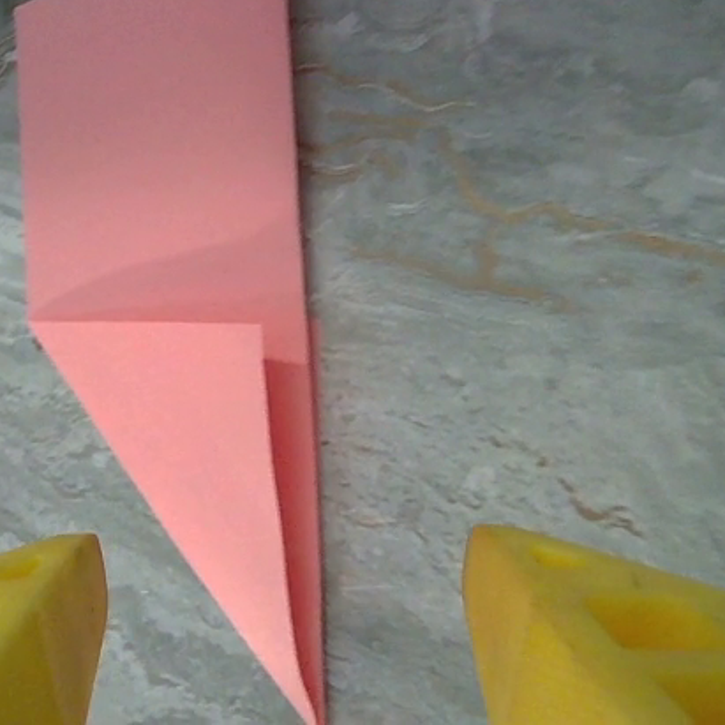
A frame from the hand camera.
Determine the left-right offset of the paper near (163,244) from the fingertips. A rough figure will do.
It comes to 3 cm left.
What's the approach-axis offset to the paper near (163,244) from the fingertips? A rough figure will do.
10 cm ahead.
